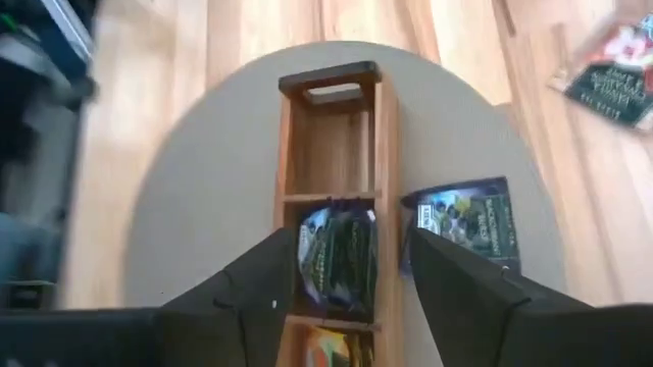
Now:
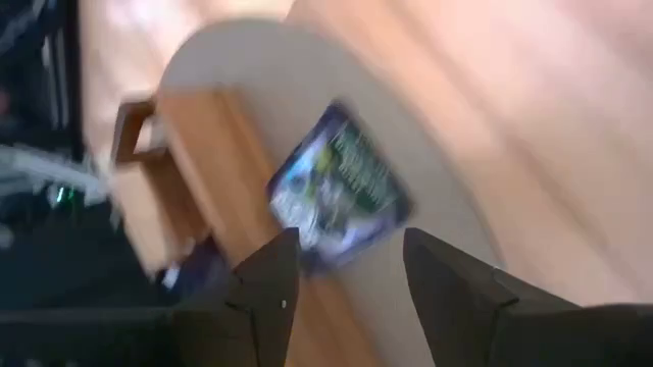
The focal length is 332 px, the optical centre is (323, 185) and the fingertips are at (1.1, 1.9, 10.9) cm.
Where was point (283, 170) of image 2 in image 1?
[428, 189]
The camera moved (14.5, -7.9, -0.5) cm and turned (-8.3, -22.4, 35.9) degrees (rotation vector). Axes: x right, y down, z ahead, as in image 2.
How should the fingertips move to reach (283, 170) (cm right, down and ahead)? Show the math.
In image 1: (428, 189)
Lens distortion: small
With the camera's turn undone = (428, 189) rotated by (8.3, 22.4, -35.9) degrees = (555, 13)
Disparity in x = 555 - 283 = 272 px
Pixels from centre = 555 - 323 = 232 px
Depth = (focal length × move right - pixels from centre × move ahead) / disparity = (332 × 14.5 - 232 × (-0.5)) / 272 = (4814 - (-116)) / 272 = 4930 / 272 = 18.1 cm
Right of the camera = (x - centre x) × depth / focal length = (283 - 323) × 18.1 / 332 = -2.2 cm
Down from the camera = (y - centre y) × depth / focal length = (170 - 185) × 18.1 / 332 = -0.8 cm
From the fingertips = (right, down, depth) - fingertips = (-2.2, -0.8, 18.1) - (1.1, 1.9, 10.9) = (-3.3, -2.7, 7.2) cm
Is that point where the fingertips would close? no
